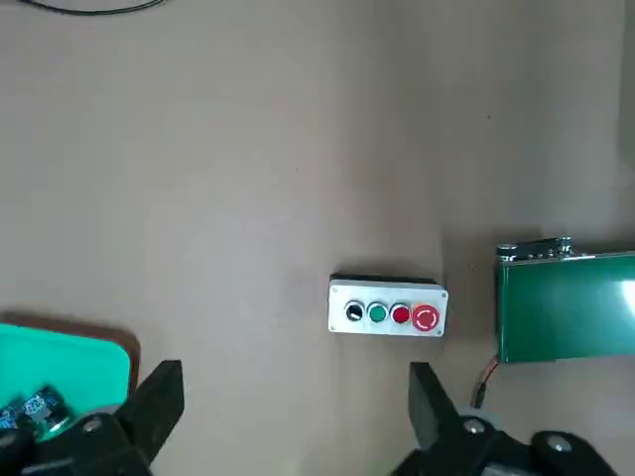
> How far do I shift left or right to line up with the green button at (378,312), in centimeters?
I'd say 8.6 centimeters right.
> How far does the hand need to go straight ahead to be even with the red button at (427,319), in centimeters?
About 37.4 centimeters along the axis.
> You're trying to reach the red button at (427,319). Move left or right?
I'd say right.
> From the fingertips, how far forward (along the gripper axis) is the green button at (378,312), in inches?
I'd say 15.1 inches.
